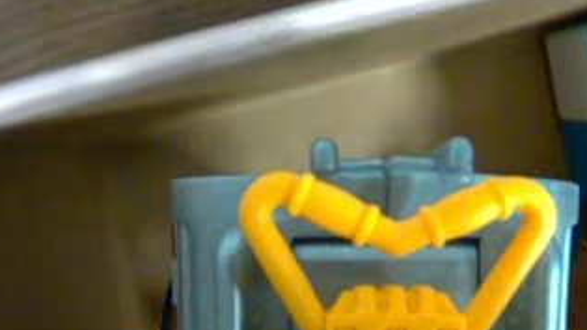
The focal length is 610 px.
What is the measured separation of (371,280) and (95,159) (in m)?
0.119

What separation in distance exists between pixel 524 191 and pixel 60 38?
142mm

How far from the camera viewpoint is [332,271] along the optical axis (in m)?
0.072

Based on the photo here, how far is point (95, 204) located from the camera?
0.171 metres

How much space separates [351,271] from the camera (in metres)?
0.072

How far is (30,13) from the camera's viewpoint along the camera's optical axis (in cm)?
17.2

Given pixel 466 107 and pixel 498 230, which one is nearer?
pixel 498 230

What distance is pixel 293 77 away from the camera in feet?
0.539

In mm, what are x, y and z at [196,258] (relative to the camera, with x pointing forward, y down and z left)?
(72, 11, 11)

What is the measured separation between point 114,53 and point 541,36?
0.119 metres

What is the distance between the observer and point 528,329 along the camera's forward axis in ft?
0.220

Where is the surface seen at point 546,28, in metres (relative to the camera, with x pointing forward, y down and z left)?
(0.172, -0.039, -0.073)

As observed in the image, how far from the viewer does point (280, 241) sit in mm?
66

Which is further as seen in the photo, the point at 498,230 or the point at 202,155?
the point at 202,155

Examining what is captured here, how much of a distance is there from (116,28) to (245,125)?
4.2 centimetres

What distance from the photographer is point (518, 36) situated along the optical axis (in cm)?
17.2

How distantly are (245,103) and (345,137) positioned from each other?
29mm

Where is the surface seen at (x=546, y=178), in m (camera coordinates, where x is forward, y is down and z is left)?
(0.173, 0.004, -0.075)

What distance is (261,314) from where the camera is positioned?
7.2cm

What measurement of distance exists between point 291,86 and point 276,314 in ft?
0.346
